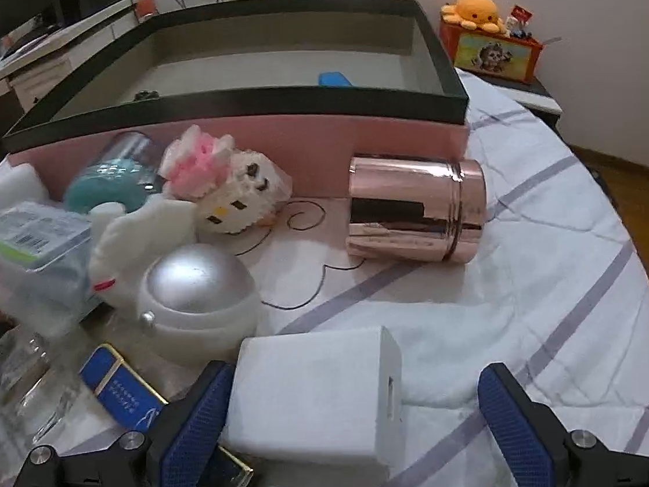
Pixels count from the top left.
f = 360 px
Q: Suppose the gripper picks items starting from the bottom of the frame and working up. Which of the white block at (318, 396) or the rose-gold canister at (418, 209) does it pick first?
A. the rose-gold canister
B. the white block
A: B
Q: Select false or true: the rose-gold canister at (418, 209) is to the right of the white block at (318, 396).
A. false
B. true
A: B
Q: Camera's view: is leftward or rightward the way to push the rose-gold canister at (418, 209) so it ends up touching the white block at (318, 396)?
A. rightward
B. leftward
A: B
